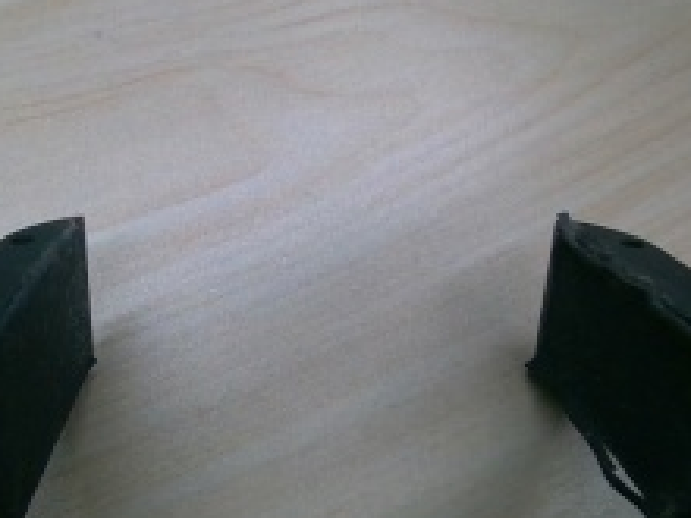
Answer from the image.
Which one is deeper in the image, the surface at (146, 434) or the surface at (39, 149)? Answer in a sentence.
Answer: The surface at (39, 149) lies farther out.
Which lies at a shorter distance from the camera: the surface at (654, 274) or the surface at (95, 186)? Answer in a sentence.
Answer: It's the surface at (654, 274).
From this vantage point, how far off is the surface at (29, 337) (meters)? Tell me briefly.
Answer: About 0.071 metres.
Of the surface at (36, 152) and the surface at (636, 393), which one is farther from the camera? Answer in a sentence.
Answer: The surface at (36, 152) lies farther out.
